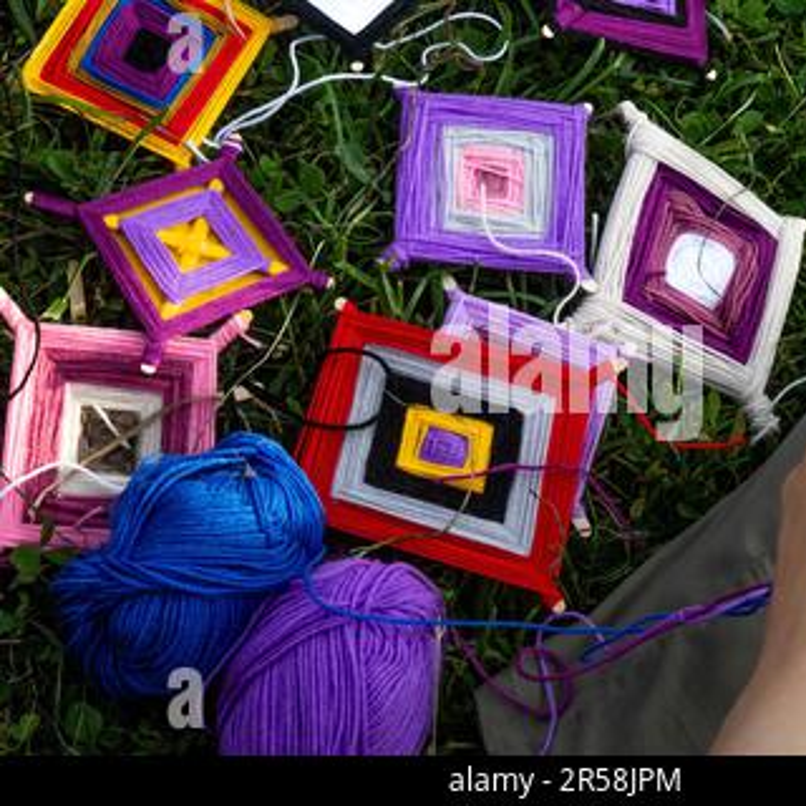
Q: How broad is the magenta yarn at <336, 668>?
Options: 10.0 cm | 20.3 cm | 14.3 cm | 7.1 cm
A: 10.0 cm
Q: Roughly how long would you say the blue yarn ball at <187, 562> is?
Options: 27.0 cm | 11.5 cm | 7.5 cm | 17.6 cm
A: 11.5 cm
